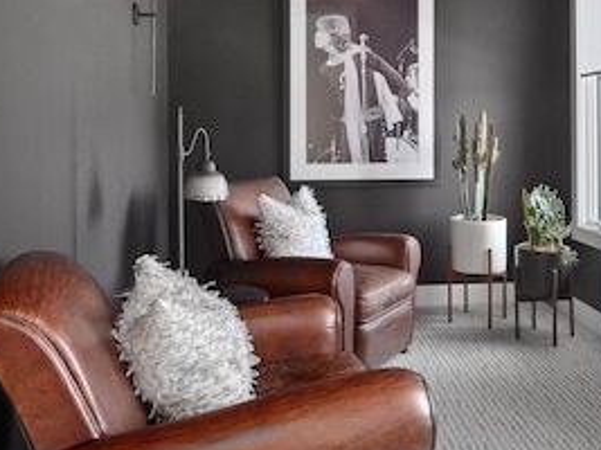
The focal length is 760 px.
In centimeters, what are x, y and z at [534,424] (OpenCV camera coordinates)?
(96, 80, 315)

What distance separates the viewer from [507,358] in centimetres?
402

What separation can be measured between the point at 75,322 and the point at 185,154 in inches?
133

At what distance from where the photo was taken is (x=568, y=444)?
9.69ft

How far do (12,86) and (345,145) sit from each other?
2.93 m

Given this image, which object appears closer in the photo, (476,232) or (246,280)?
(246,280)

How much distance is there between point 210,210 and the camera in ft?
13.1

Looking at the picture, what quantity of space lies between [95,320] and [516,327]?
2.97m

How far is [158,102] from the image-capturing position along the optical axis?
4690mm

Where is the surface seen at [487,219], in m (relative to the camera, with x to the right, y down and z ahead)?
(1.14, -0.04, 4.57)

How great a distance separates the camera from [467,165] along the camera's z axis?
15.9 feet

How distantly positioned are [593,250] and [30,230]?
126 inches

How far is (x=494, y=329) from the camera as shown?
4.57 meters

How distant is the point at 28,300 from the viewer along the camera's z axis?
65.4 inches

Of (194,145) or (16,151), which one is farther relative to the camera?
(194,145)

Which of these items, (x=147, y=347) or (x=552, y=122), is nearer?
(x=147, y=347)

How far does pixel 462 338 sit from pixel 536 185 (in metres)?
1.33

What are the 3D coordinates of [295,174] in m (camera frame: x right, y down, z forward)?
(-0.02, -0.35, 5.05)

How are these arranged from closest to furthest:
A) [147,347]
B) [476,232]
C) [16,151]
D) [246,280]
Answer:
[147,347] < [16,151] < [246,280] < [476,232]

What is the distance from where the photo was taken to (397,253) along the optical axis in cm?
417

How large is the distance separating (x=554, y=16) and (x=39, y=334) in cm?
424

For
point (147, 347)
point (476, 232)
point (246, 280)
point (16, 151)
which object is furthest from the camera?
point (476, 232)

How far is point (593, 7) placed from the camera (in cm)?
427
